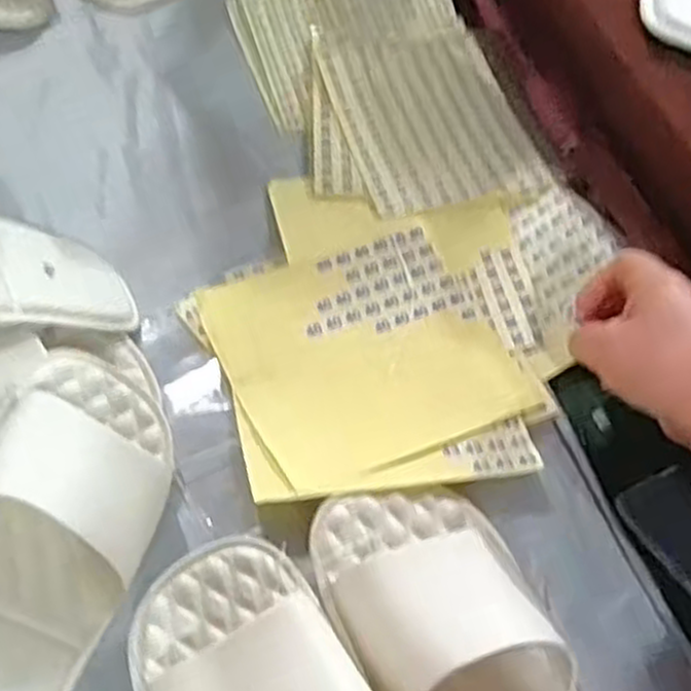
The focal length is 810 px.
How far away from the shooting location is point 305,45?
2.239 feet

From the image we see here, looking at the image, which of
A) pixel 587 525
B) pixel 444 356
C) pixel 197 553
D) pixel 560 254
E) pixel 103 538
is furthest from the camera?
pixel 560 254

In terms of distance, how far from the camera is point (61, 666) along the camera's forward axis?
377 mm

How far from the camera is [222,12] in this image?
0.690 meters

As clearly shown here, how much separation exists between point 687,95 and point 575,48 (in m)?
0.092

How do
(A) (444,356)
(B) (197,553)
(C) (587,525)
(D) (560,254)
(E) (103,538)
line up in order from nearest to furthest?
(E) (103,538), (B) (197,553), (C) (587,525), (A) (444,356), (D) (560,254)

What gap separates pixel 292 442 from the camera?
18.45 inches

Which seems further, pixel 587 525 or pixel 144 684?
pixel 587 525

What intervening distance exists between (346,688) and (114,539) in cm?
13.1

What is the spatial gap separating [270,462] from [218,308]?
114mm

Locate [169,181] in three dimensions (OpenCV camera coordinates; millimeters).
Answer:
(-127, -112, 600)

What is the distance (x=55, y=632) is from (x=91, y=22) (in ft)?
1.611

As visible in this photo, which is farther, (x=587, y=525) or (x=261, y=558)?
(x=587, y=525)

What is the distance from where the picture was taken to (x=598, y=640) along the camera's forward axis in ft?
1.413

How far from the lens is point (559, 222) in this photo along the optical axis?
1.942 ft

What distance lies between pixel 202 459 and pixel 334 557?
0.101 metres

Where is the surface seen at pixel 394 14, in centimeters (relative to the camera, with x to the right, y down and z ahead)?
(3.6, -25.8, 71.3)

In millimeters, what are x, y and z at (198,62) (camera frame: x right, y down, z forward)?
(-115, -211, 664)

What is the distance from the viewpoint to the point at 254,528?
44.7 cm

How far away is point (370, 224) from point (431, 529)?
0.227 meters

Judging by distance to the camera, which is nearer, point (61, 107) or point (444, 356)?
point (444, 356)

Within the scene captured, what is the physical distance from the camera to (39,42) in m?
0.655

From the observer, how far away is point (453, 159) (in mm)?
625
